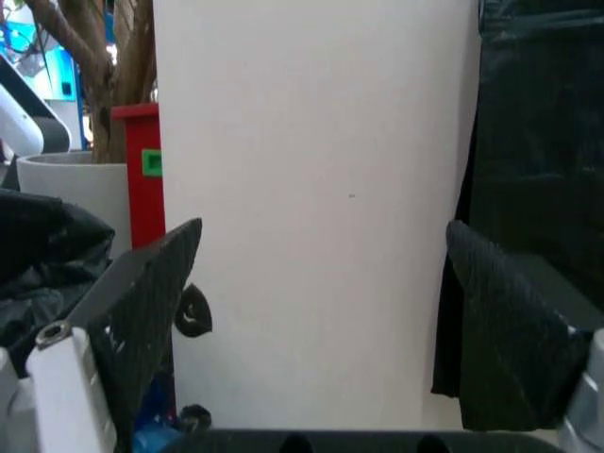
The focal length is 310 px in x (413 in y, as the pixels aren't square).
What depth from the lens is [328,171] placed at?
408mm

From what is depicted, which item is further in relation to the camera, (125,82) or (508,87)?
(125,82)

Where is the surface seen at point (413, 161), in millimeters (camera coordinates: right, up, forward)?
(145, 62, 390)

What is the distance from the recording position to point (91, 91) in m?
0.804

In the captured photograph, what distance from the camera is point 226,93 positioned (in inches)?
16.16

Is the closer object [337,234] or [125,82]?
[337,234]

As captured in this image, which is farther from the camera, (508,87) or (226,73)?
(226,73)

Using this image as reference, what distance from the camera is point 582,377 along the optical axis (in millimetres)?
70

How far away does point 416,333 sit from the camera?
428mm

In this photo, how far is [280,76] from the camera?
39.6 centimetres

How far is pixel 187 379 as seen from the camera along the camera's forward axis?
0.501 metres

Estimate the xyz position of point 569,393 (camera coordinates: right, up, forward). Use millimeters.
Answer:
(65, -30, 73)

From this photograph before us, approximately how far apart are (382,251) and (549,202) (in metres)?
0.186

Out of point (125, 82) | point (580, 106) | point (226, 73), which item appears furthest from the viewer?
point (125, 82)

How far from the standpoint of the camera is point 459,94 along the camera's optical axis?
14.55 inches

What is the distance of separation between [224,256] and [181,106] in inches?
6.67

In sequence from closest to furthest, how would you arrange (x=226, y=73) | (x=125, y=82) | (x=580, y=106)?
1. (x=580, y=106)
2. (x=226, y=73)
3. (x=125, y=82)

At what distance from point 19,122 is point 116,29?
2.877ft

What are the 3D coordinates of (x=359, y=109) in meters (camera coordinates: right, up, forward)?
(0.075, 0.112, 0.389)

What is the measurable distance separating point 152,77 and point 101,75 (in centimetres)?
12.8

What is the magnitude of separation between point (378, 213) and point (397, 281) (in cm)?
7.6

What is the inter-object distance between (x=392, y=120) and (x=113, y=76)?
0.758 meters

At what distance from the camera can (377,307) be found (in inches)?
16.93
